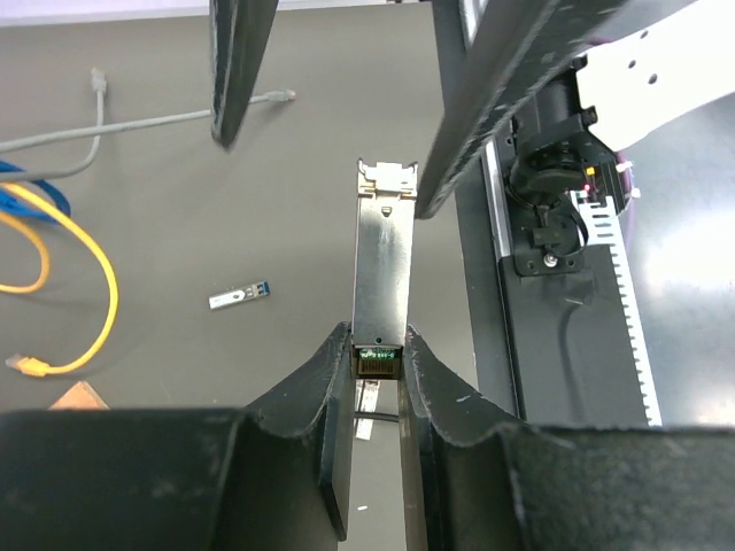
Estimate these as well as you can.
Q: How far away does the point at x=471, y=362 sit from the point where this was shot? In mm, please.
A: 437 mm
Q: how far is it the point at x=562, y=280 to the point at x=215, y=124
In mm, please.
A: 405 mm
Q: please estimate depth for the point at x=562, y=280
In mm, please.
A: 451 mm
Q: What's the distance to the point at x=215, y=124 from the camera position? In mm, please.
A: 123 mm
Q: Please tell me the depth of the point at x=691, y=288 as seen from the camera. In mm, please.
A: 453 mm
